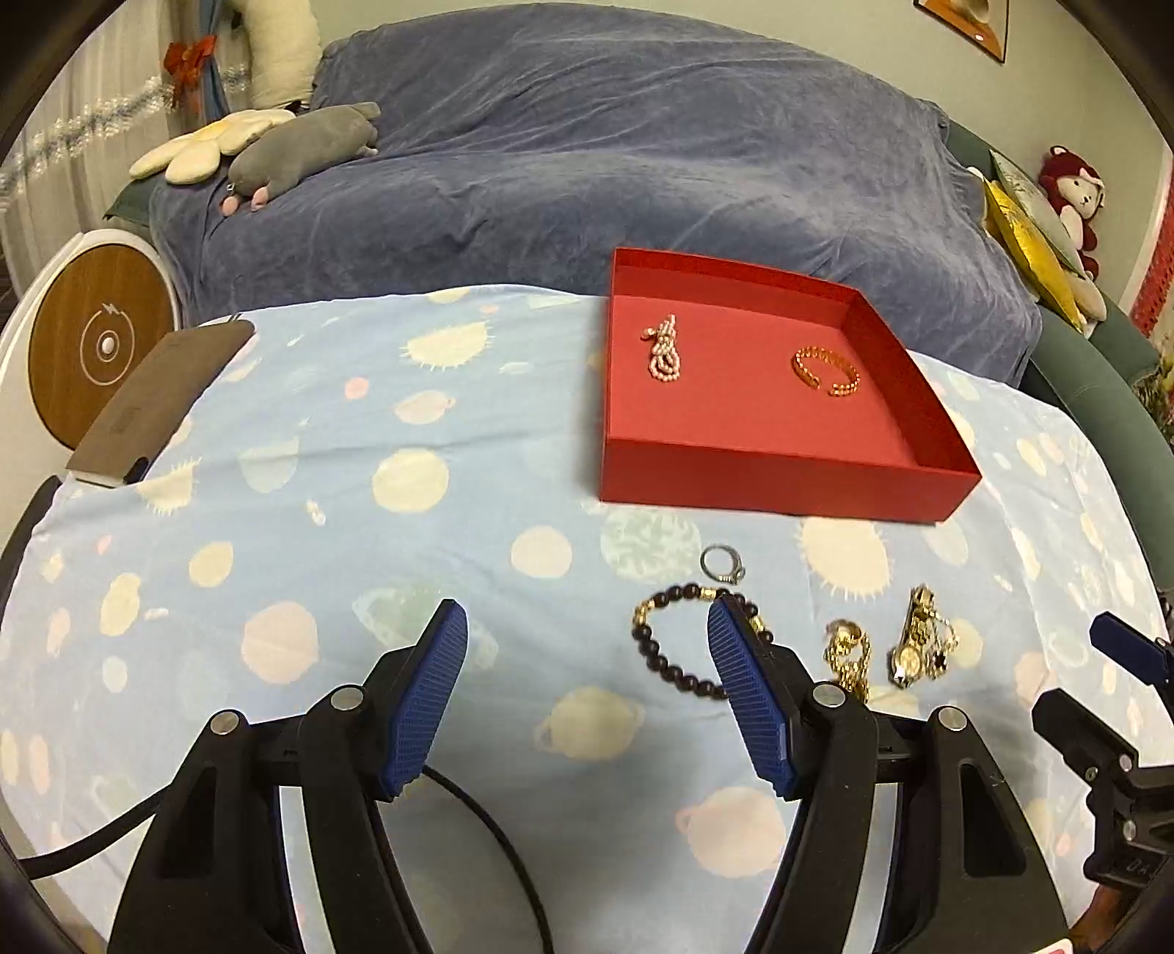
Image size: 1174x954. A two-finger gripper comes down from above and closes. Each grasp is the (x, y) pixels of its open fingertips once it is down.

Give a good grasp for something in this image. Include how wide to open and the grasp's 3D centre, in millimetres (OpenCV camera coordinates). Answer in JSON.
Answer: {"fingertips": [[641, 343], [685, 346]], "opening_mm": 33, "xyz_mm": [56, -112, 328]}

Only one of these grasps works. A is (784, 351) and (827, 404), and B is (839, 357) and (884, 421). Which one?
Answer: A

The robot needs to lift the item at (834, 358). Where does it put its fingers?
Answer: [[798, 346], [836, 407]]

